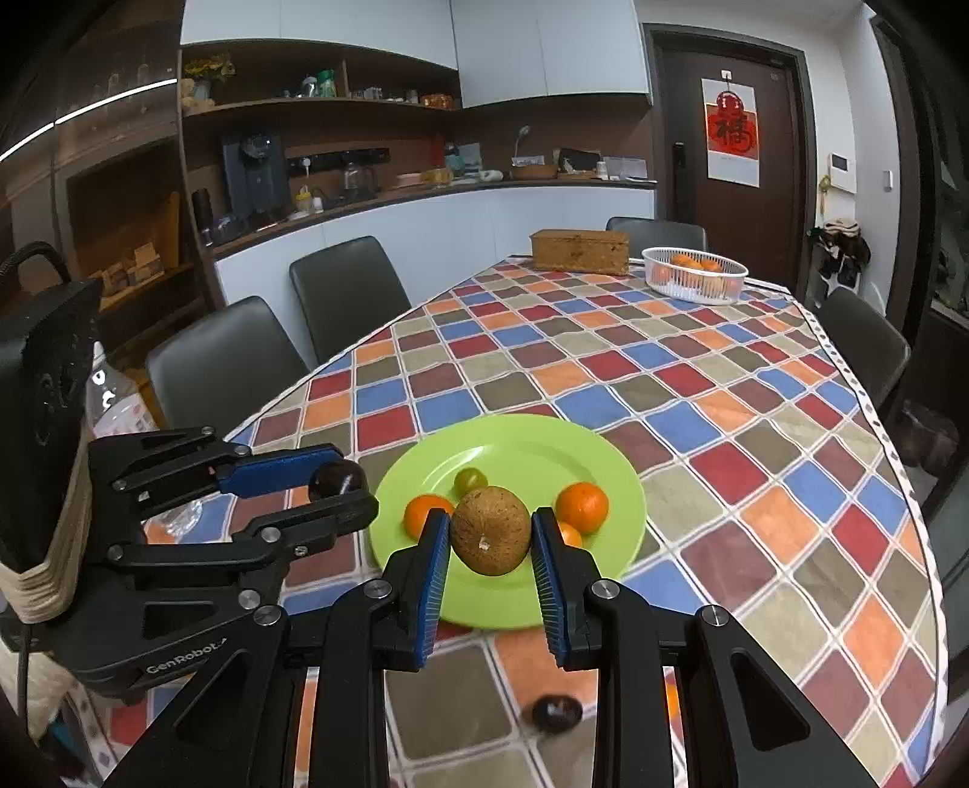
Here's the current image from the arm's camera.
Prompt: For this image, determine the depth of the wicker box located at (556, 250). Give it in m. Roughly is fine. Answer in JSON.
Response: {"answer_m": 0.88}

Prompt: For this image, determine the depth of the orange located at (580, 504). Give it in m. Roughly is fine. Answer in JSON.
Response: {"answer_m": 0.26}

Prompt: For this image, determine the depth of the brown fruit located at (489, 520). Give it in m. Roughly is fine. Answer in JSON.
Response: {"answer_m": 0.11}

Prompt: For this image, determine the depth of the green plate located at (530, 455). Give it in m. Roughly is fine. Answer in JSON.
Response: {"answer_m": 0.35}

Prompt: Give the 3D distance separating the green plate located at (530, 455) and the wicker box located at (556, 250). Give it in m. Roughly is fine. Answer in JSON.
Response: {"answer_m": 0.72}

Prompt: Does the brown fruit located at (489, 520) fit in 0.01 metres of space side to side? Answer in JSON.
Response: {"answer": false}

